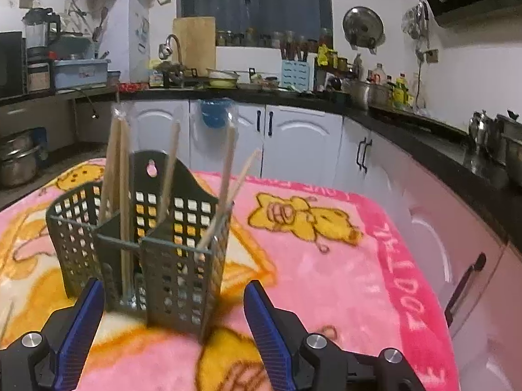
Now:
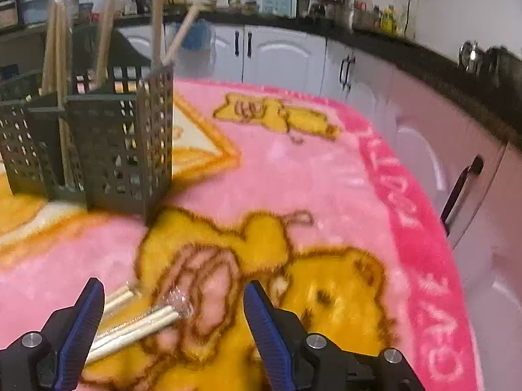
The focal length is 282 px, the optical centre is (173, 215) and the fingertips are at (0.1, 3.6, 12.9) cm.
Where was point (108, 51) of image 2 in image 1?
[172, 184]
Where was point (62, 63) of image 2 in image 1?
[125, 184]
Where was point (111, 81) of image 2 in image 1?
[172, 210]
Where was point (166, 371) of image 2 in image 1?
out of view
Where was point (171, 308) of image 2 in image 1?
out of view
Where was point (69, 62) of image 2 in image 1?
[131, 183]
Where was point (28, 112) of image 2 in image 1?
[97, 237]
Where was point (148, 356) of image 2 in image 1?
out of view
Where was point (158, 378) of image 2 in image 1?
out of view
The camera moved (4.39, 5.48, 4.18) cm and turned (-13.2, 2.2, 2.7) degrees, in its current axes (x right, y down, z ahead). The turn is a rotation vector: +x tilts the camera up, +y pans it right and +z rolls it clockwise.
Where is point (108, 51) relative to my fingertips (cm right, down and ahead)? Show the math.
Same point in image 1: (172, 184)
Lens distortion: too large to triangulate
Estimated depth ≈ 21.8 cm
Right of the camera ≈ -5.9 cm
Down from the camera ≈ -14.9 cm
Offset = (right, down, depth) − fingertips = (-5.9, -14.9, 21.8) − (0.1, 3.6, 12.9) = (-6.0, -18.5, 8.9) cm
Is that point where the fingertips would close? no
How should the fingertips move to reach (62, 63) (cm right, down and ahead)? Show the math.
Same point in image 1: (125, 184)
Lens distortion: too large to triangulate
Estimated depth ≈ 22.3 cm
Right of the camera ≈ -10.5 cm
Down from the camera ≈ -14.5 cm
Offset = (right, down, depth) − fingertips = (-10.5, -14.5, 22.3) − (0.1, 3.6, 12.9) = (-10.6, -18.1, 9.4) cm
Is that point where the fingertips would close? no
